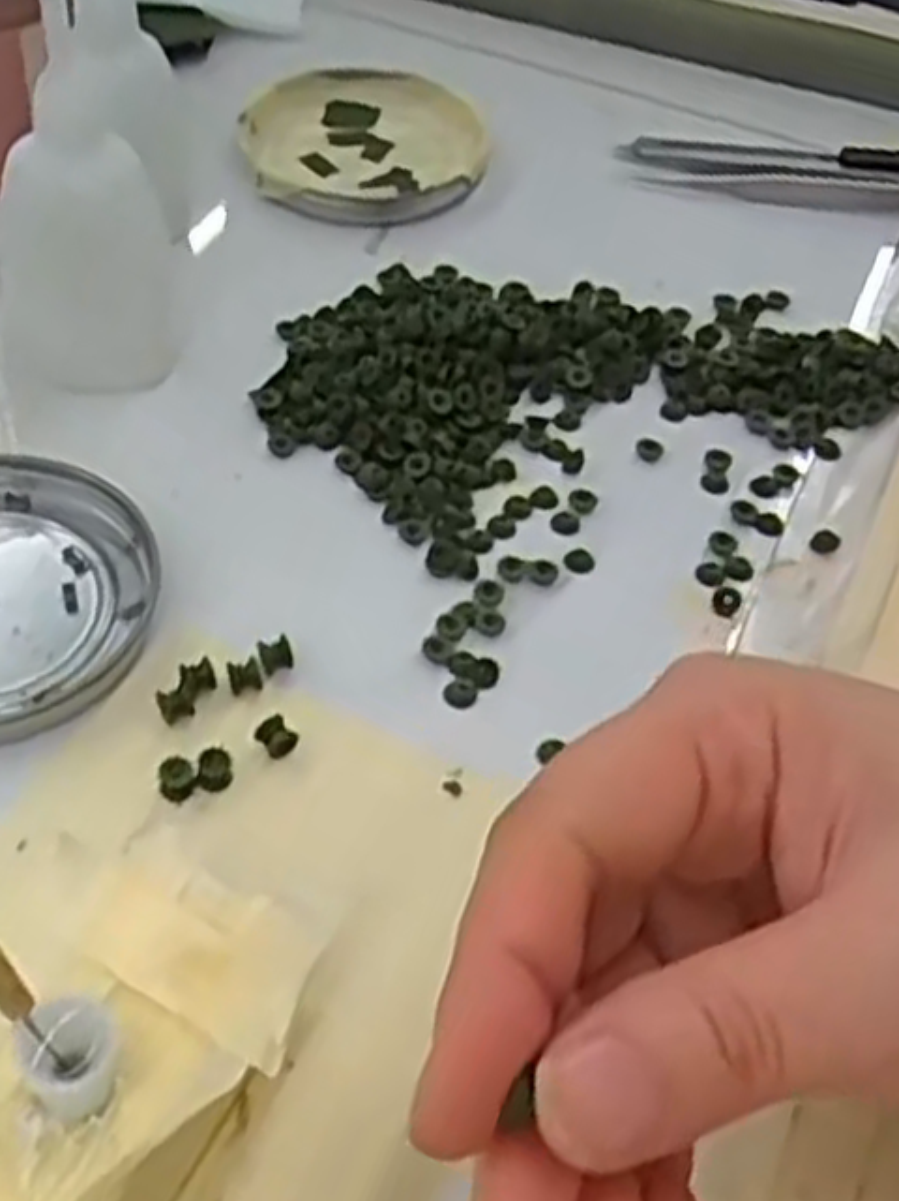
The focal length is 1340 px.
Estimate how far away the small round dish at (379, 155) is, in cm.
44.0
